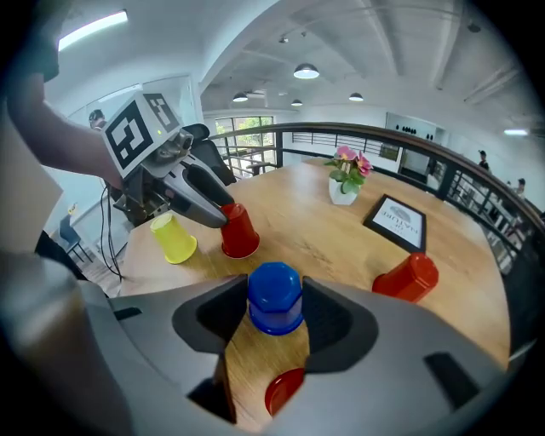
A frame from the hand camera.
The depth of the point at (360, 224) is 0.264 m.
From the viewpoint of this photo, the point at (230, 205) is 0.205 m away.
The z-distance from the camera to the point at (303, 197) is 0.367 m.
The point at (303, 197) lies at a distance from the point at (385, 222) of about 0.223 m.
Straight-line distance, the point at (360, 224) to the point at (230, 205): 0.279 m.
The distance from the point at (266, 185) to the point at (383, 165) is 5.119 m.
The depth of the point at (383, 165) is 3.516 m.
